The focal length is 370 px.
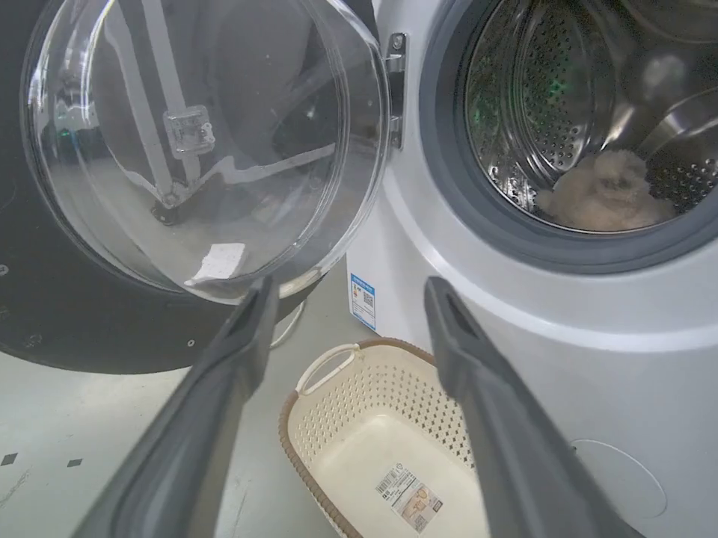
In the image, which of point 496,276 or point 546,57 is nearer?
point 496,276

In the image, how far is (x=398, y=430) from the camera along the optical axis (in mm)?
596

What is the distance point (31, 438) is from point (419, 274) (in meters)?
0.718

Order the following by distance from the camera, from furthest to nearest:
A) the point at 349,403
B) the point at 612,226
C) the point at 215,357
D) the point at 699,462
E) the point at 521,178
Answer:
the point at 521,178
the point at 349,403
the point at 612,226
the point at 699,462
the point at 215,357

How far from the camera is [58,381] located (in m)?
0.684

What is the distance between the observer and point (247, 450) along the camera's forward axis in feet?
1.882

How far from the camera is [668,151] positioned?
579 mm

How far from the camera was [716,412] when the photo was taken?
33.4 cm

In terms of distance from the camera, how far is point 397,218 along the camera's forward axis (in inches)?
21.80

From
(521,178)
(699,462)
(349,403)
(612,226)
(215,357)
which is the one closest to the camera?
(215,357)

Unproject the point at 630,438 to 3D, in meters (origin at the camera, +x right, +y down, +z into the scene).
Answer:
(0.302, 0.189, 0.411)

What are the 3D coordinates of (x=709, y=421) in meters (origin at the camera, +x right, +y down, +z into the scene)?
(0.327, 0.142, 0.341)

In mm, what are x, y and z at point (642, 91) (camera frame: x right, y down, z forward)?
(455, -285, 588)

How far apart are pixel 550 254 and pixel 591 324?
88mm

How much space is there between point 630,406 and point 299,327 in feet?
1.918

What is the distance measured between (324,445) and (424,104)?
0.505 meters

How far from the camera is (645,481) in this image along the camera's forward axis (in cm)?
41.7

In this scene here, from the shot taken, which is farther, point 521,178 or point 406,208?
point 521,178

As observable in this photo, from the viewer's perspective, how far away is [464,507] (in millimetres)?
507

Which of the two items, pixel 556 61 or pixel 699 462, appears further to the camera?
pixel 556 61

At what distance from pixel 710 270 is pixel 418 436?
1.420 ft

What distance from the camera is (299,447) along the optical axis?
0.497m

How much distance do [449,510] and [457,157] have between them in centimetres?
47.8
